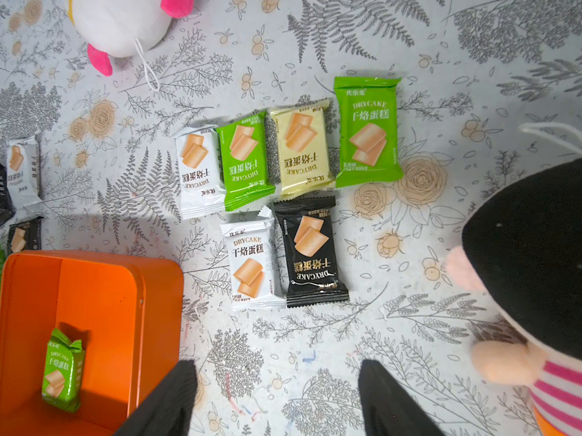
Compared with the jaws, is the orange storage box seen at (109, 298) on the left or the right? left
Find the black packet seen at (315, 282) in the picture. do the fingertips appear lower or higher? lower
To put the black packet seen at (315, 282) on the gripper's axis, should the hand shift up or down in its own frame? down
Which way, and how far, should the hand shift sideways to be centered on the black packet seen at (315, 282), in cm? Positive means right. +3.1
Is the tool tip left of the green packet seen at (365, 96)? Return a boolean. true
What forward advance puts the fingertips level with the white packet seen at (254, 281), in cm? 12.5
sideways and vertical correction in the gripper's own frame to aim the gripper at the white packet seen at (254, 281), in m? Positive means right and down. [-0.022, +0.056]
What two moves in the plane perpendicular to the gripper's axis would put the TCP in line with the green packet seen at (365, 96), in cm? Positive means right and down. [+7.0, -8.5]
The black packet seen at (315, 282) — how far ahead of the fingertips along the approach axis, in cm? 11.2
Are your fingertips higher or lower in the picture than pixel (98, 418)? higher
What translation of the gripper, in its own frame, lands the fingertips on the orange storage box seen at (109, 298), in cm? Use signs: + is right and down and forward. [-19.7, +11.4, +16.8]
